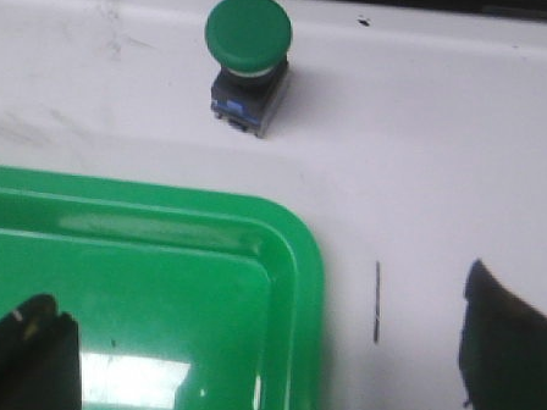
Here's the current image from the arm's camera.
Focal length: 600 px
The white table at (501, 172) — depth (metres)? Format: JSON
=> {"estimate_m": 0.323}
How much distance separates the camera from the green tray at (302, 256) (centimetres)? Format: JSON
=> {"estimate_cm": 27.4}
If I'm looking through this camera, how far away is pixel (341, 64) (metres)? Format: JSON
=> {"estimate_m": 0.337}
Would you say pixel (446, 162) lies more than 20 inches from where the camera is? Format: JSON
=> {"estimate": false}
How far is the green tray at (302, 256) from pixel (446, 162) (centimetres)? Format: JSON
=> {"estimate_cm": 10.4}
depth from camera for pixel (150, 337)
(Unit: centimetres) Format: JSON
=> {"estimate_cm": 28.9}
